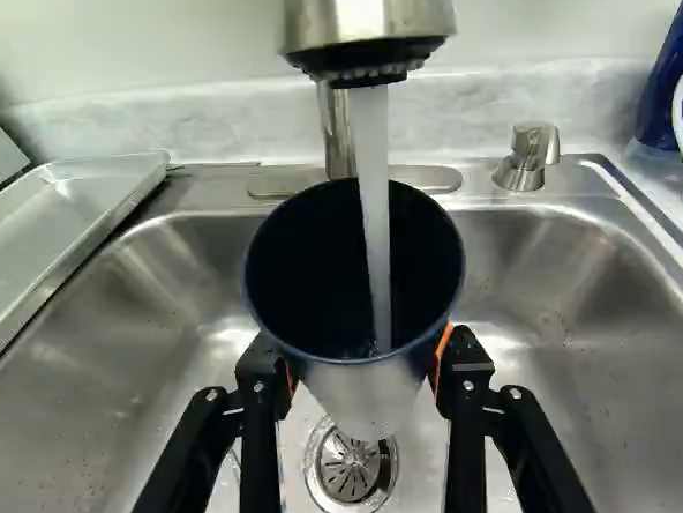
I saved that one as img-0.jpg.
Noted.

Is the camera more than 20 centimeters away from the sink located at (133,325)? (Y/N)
Y
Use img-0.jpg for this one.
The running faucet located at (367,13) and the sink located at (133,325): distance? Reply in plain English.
The straight-line distance between the running faucet located at (367,13) and the sink located at (133,325) is 39 centimeters.
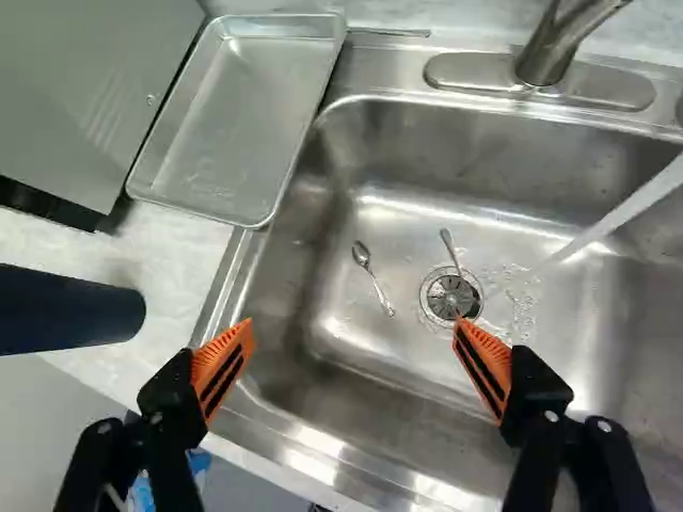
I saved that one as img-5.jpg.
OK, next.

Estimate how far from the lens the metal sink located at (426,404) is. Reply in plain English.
The metal sink located at (426,404) has a depth from the camera of 40 centimeters.
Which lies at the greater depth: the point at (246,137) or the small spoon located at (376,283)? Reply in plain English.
Of the two, the point at (246,137) and the small spoon located at (376,283), the farther is the small spoon located at (376,283).
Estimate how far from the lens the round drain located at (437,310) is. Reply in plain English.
Looking through the camera, the round drain located at (437,310) is about 49 centimeters away.
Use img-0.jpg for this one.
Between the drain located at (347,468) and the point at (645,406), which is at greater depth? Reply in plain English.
Of the drain located at (347,468) and the point at (645,406), the more distant from the viewpoint is the drain located at (347,468).
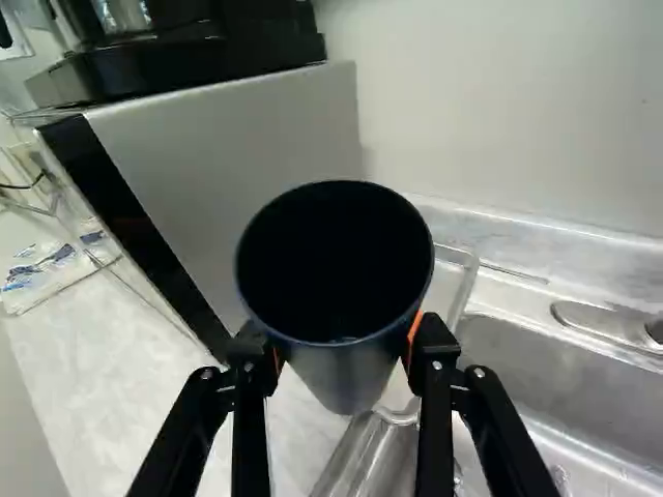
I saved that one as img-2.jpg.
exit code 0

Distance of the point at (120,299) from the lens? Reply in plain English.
The image puts the point at (120,299) at a depth of 49 centimeters.
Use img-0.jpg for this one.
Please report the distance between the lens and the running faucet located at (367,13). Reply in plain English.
The running faucet located at (367,13) appears at a camera distance of 7 centimeters.
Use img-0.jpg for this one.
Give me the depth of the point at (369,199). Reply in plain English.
Relative to the camera, the point at (369,199) sits at a depth of 11 centimeters.
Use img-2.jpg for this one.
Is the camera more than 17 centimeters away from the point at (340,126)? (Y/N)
Y
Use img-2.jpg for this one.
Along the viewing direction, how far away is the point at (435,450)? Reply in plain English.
The depth of the point at (435,450) is 9 centimeters.
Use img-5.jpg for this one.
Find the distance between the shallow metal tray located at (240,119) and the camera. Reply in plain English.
The shallow metal tray located at (240,119) sits 37 centimeters from the camera.
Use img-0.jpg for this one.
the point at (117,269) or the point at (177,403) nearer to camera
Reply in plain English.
Between the point at (117,269) and the point at (177,403), the one closer to the camera is the point at (117,269).
